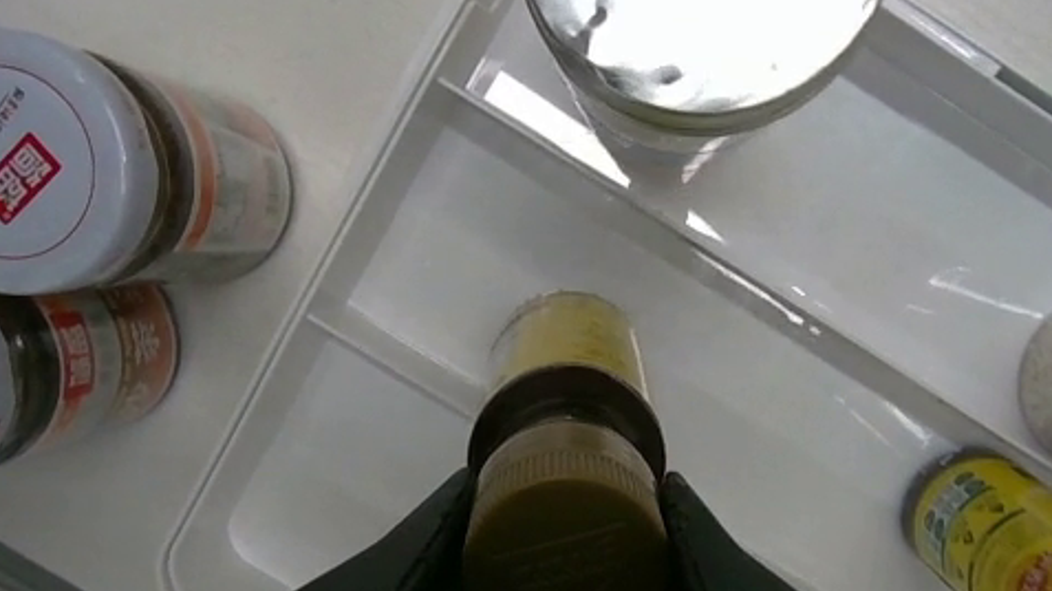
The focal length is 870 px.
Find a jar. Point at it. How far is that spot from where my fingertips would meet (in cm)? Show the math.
Where the fingertips would meet: at (570, 493), depth ≈ 14.9 cm
Jar: at (65, 168), depth ≈ 20.0 cm
Forward = object depth − fingertip depth = 20.0 − 14.9 = 5.1 cm
Right of the fingertips ≈ -12.0 cm
Down from the fingertips ≈ -7.0 cm
Distance = √(forward² + right² + down²) = √(5.1² + (-12.0)² + (-7.0)²) = 14.8 cm
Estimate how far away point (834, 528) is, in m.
0.30
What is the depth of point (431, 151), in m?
0.28
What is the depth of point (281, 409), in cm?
29.5
